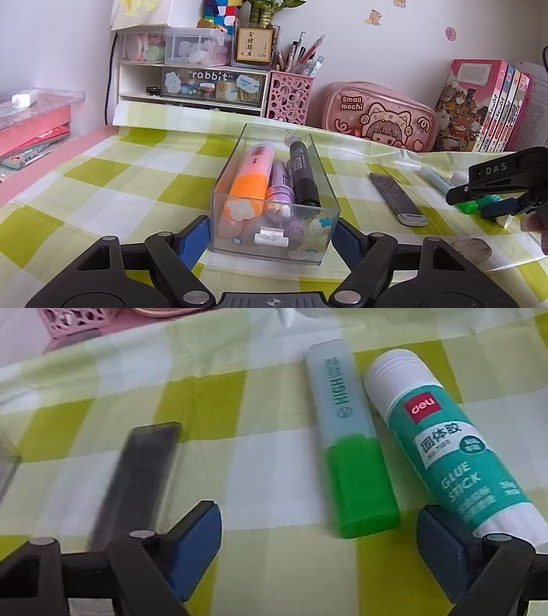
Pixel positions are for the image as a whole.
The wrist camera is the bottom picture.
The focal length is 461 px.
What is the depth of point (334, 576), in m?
0.161
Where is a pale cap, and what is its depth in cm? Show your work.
Pixel: (398, 376)
Edges: (369, 397), (423, 362)
Apparent size = √((423 - 369)² + (397 - 362)²) = 64 px
Actual size ≈ 2.9 cm
Depth = focal length · actual size / apparent size = 461 · 2.9 / 64 = 20.9 cm
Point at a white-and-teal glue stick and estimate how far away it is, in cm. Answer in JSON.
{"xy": [456, 459], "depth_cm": 15.2}
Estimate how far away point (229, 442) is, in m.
0.226
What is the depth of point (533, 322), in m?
0.234
